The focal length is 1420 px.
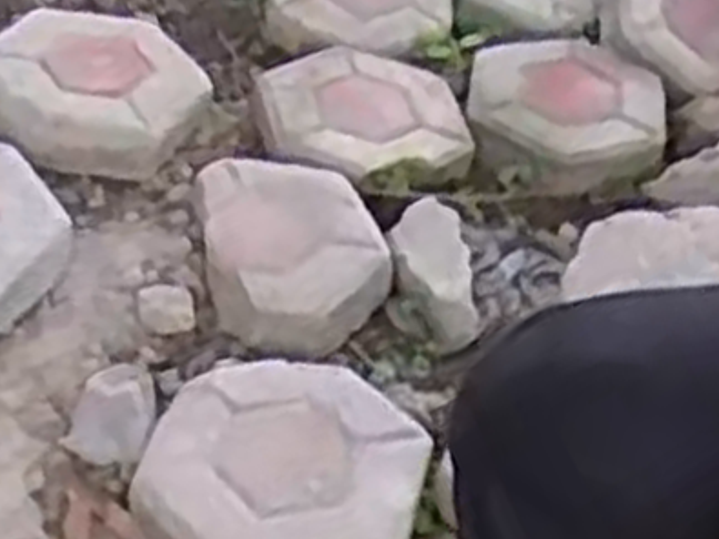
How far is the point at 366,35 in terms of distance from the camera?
4.996ft

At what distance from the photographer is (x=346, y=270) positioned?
120.0 centimetres

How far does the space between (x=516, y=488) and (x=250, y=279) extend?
640mm

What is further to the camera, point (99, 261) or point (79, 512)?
point (99, 261)

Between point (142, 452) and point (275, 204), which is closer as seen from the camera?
point (142, 452)

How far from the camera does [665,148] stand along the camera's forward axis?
1.421m

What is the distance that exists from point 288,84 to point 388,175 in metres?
0.145

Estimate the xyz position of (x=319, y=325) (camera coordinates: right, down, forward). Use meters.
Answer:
(-0.033, 0.045, 1.175)

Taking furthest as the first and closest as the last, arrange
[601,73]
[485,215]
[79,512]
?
[601,73] → [485,215] → [79,512]

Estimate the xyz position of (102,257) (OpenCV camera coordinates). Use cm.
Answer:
(-21.7, -1.1, 120.8)

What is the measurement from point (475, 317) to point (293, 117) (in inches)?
11.43

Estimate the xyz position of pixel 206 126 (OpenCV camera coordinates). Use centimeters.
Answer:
(-15.0, -14.1, 138.8)

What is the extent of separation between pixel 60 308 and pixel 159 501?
0.755ft

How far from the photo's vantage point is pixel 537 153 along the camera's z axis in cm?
139.1

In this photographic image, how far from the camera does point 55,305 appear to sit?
116.5 cm

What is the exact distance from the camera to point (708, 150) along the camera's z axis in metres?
1.417

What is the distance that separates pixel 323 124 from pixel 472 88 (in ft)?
0.636

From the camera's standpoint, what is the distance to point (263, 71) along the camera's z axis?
4.665 ft

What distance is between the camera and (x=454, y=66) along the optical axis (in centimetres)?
151.2

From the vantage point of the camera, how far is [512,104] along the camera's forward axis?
4.782 feet

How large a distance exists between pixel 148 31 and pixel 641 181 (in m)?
0.517

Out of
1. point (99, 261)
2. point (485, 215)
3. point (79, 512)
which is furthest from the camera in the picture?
point (485, 215)
